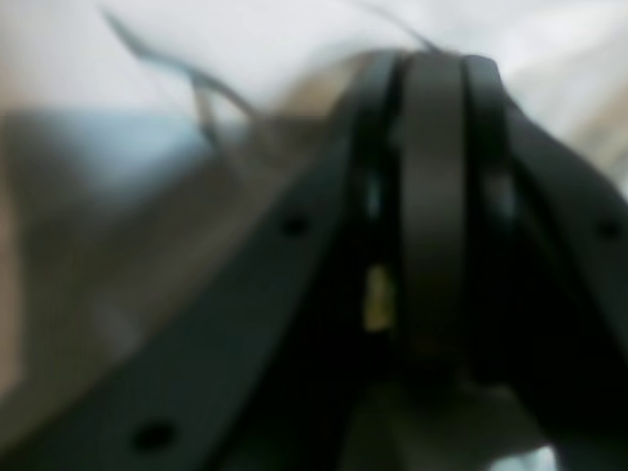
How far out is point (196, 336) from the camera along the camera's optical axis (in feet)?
0.236

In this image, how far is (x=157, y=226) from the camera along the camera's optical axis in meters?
0.119

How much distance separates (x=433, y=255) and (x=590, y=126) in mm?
50

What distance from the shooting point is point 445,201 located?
0.289ft

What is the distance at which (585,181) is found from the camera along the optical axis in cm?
8.6

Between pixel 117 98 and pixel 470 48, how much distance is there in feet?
0.181

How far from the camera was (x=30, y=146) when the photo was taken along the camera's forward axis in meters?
0.116

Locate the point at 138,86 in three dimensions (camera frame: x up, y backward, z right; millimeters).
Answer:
(22, -113, -24)

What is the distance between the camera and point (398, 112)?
0.100 m

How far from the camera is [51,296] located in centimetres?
12.1

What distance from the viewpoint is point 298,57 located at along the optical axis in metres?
0.113

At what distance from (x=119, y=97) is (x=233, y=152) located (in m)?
0.018

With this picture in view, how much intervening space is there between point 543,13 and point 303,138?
45 millimetres

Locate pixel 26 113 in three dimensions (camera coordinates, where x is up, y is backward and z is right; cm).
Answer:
(1.8, -11.6, -4.0)

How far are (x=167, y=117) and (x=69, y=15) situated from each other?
0.021 metres

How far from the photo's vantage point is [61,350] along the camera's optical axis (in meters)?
0.122

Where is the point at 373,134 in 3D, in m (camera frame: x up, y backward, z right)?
(0.013, -0.098, 0.008)
